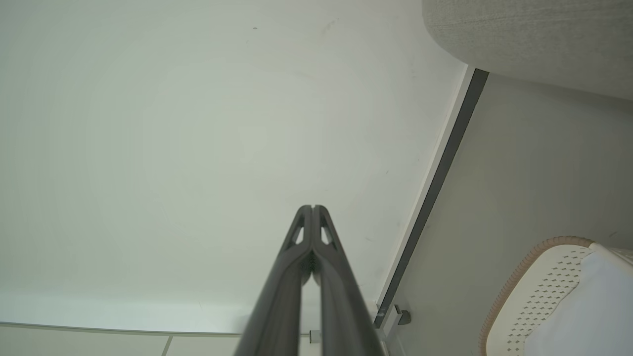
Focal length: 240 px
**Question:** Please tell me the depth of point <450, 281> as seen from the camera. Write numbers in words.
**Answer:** twenty-eight inches

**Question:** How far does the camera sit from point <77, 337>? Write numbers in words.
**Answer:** thirty-nine inches

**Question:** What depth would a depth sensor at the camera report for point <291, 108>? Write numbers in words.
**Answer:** twenty-five inches

